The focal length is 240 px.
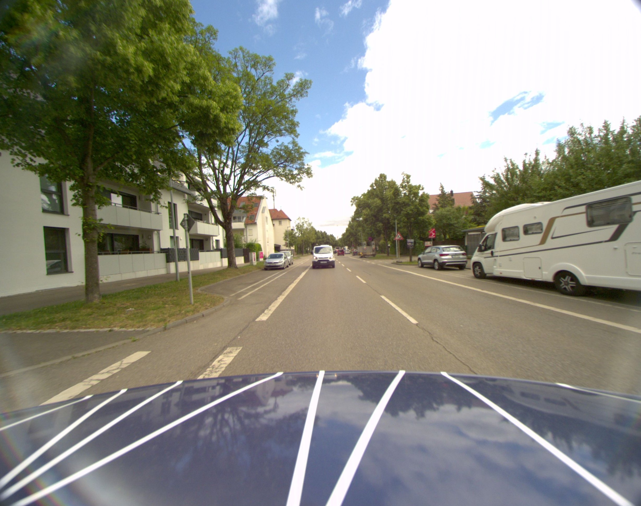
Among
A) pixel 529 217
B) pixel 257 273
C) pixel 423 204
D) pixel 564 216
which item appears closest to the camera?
pixel 564 216

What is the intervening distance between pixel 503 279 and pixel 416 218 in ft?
41.4

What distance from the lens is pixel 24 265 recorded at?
32.7 feet

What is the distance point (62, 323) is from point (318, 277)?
10.8 m

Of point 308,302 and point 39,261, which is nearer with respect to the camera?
point 308,302

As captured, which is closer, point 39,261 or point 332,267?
point 39,261

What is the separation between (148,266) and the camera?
15891 millimetres

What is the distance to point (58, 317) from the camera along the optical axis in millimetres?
6198

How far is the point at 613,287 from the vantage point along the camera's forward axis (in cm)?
555

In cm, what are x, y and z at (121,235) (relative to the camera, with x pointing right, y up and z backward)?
(-1308, 118, -1564)

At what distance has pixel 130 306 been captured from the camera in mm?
7434

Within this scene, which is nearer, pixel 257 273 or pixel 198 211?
pixel 257 273

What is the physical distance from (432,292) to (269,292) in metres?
6.26

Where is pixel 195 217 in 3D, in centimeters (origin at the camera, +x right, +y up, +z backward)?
(-1291, 360, -2453)

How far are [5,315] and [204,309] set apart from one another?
566 centimetres

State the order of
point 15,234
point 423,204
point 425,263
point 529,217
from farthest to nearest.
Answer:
1. point 423,204
2. point 425,263
3. point 15,234
4. point 529,217

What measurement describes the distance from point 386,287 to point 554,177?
40.1ft

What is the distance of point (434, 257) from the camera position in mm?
15256

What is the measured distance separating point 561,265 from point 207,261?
79.6ft

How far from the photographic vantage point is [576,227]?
630cm

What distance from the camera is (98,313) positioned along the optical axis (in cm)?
647

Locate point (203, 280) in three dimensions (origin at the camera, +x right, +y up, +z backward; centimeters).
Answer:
(-637, -152, -1296)

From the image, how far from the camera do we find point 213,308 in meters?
6.86
